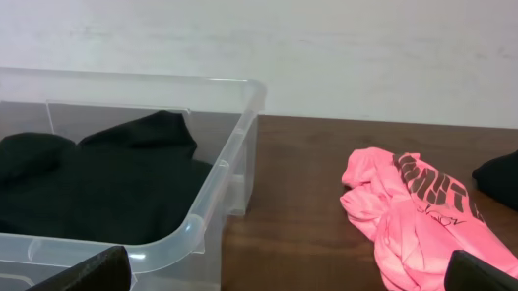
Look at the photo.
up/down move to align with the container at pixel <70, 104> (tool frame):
Down by 3.3 centimeters.
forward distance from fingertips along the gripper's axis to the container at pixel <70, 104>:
31.7 centimeters.
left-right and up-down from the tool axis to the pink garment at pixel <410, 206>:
Right by 12.4 centimeters / down by 11.0 centimeters.
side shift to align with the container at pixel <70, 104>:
Left by 27.6 centimeters.
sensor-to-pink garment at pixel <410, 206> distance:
32.6 centimeters.
